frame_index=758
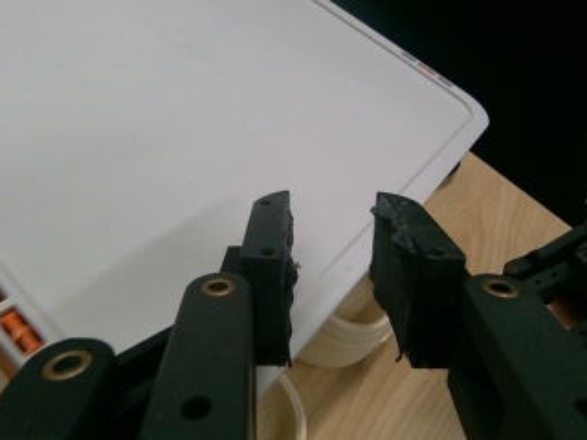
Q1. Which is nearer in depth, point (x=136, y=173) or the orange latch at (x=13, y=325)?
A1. the orange latch at (x=13, y=325)

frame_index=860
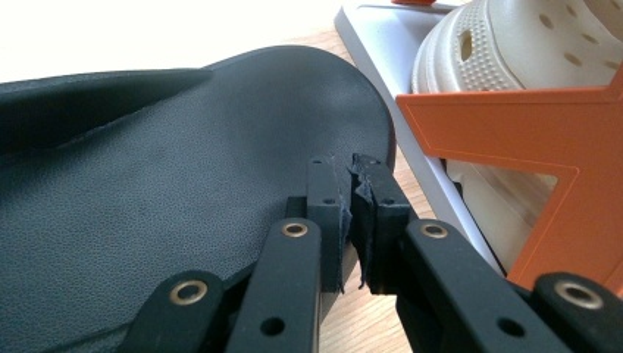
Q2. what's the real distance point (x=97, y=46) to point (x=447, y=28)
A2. 17.4 cm

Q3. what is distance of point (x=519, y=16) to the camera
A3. 14.5 cm

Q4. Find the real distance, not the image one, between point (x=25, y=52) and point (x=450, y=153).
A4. 18.9 cm

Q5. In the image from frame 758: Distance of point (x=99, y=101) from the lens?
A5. 14.0 cm

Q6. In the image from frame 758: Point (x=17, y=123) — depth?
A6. 12.3 cm

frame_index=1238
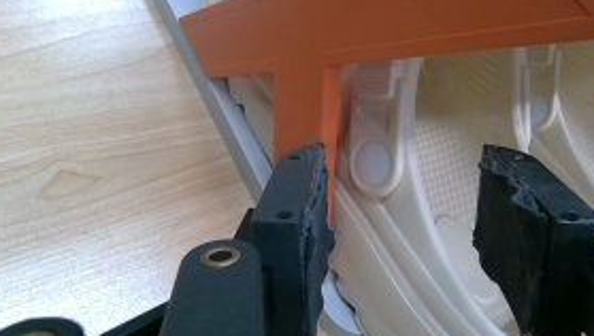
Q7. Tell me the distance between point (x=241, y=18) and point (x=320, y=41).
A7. 5.0 cm

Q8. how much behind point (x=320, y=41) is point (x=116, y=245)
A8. 3.6 cm

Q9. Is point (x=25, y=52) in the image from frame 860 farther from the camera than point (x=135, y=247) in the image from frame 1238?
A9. nope

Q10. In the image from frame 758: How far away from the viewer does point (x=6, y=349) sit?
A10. 8.4 cm

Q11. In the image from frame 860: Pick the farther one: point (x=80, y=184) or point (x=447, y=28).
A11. point (x=447, y=28)

